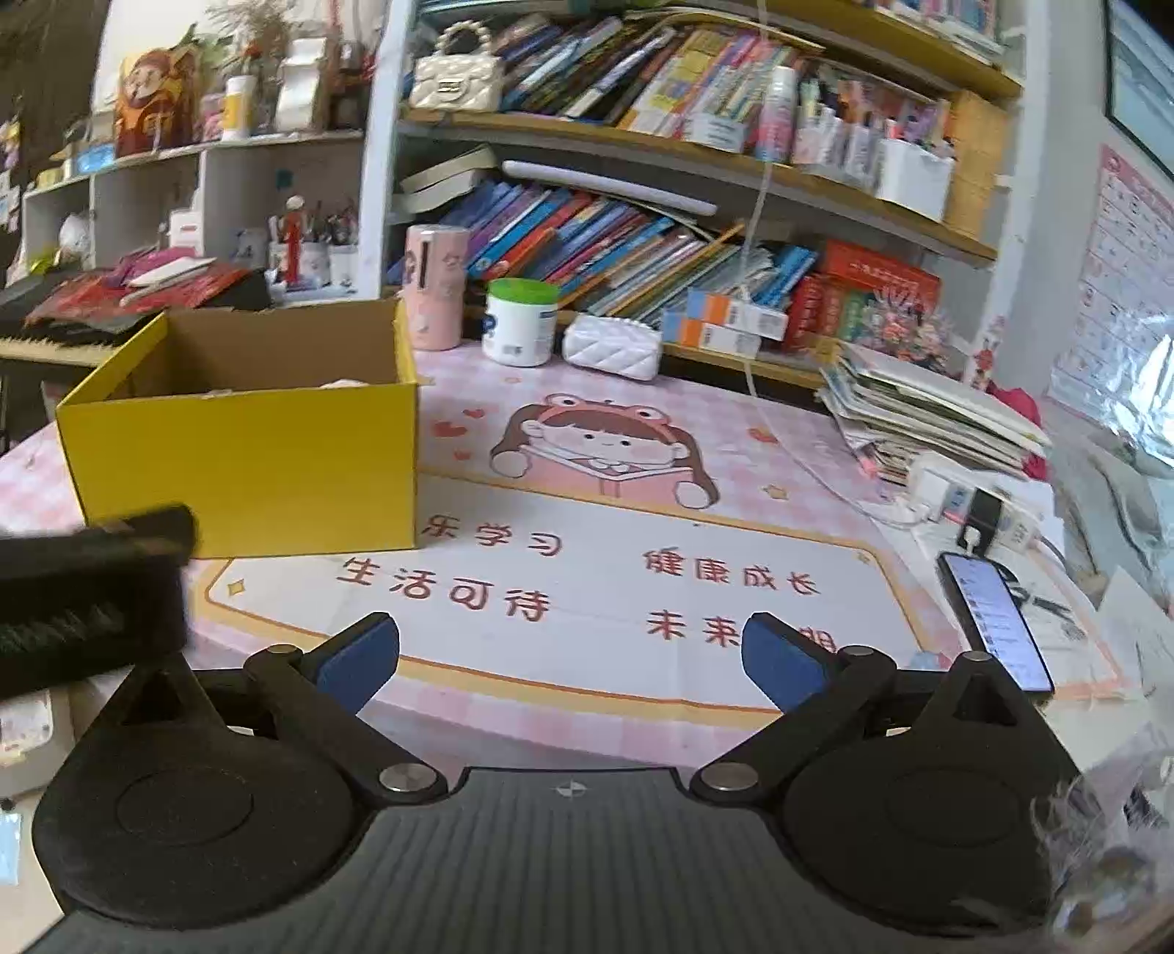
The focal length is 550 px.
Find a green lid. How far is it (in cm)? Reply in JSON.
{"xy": [524, 291], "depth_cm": 64.7}
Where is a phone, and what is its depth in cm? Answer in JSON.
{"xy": [995, 621], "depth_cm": 33.8}
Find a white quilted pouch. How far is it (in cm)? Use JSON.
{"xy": [613, 346], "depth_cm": 68.5}
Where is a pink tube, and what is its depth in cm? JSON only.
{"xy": [437, 287], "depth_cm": 66.2}
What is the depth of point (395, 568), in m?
0.343
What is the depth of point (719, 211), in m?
0.761
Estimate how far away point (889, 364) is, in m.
0.603
